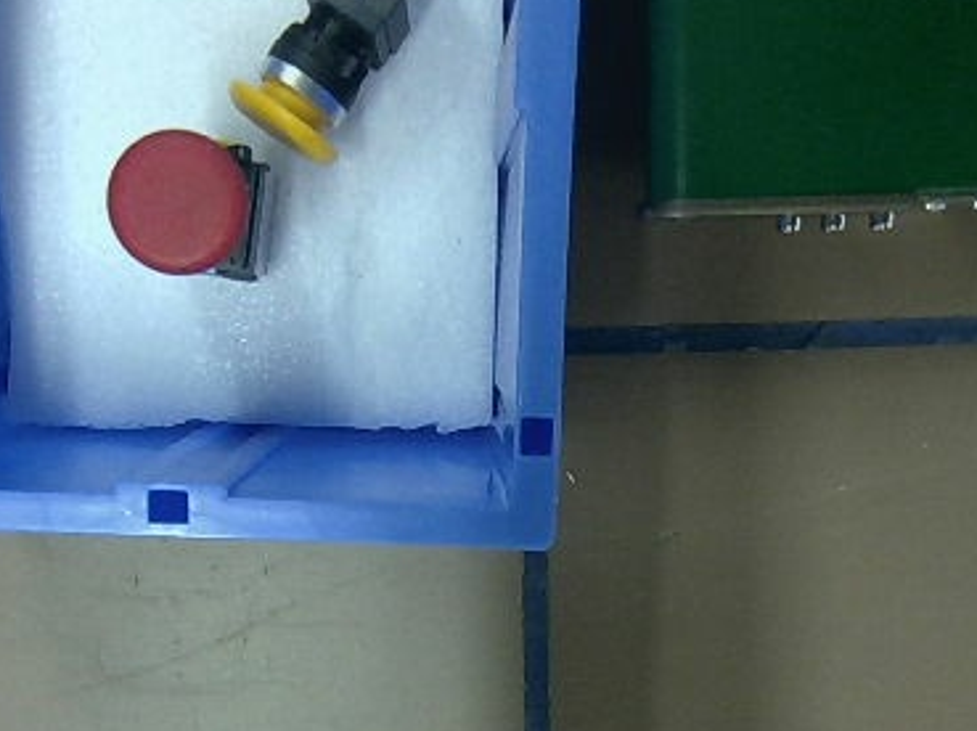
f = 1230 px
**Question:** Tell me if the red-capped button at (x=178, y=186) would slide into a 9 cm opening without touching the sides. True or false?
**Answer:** true

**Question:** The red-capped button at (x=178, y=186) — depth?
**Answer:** 13.0 in

